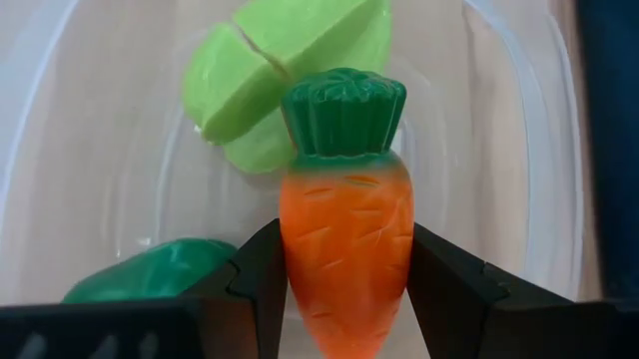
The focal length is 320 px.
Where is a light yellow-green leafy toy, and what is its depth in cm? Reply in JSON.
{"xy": [312, 36], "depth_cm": 9.4}
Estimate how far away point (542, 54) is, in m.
0.164
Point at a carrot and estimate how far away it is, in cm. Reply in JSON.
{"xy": [346, 189], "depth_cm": 7.8}
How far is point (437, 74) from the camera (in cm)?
15.4
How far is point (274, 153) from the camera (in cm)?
11.4
